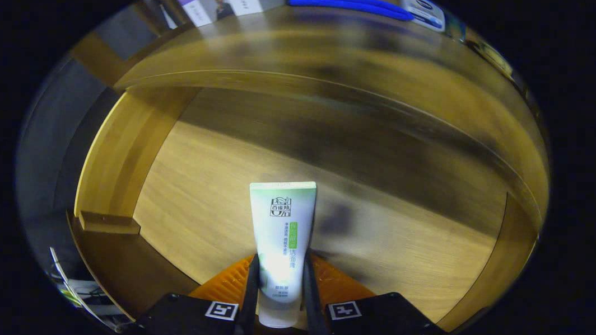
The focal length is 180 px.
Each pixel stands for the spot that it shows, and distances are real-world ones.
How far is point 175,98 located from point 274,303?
0.275 m

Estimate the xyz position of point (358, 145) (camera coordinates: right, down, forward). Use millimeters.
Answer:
(52, -22, 152)

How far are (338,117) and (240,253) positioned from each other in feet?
0.538

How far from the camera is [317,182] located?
0.145 m

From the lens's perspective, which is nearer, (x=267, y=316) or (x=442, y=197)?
(x=267, y=316)

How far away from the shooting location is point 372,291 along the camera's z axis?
0.107m

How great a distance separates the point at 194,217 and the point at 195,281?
7.9 cm

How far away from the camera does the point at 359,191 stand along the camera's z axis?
0.138 m

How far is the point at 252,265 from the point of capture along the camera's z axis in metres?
0.112

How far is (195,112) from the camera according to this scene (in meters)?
0.197

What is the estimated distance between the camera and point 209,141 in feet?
0.578

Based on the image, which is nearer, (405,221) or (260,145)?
(405,221)

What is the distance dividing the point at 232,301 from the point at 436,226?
165 millimetres

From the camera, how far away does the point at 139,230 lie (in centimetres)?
15.3

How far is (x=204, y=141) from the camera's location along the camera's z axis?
0.581 ft

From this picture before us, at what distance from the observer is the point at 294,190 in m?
0.116

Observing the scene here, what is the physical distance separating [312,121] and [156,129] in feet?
0.612

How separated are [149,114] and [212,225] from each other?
0.550 feet

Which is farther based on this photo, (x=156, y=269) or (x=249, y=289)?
(x=156, y=269)

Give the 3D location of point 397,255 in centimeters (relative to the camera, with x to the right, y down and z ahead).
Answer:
(8.2, 7.8, 11.5)

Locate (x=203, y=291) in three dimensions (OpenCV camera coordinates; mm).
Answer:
(-52, 77, 68)
